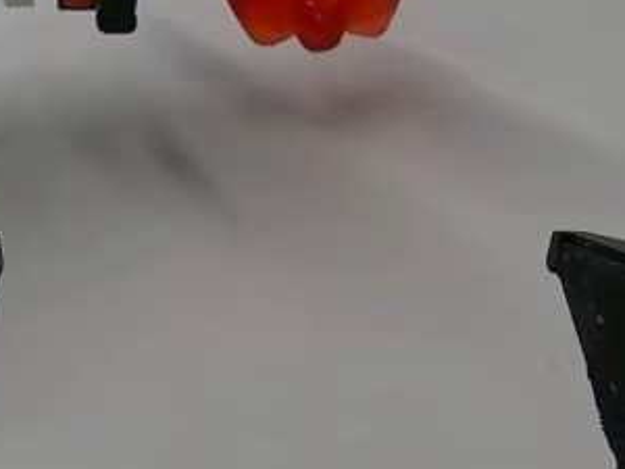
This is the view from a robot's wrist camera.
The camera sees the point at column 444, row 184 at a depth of 0.324 metres.
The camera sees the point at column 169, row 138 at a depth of 0.343 metres.
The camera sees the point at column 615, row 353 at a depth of 0.097 metres.
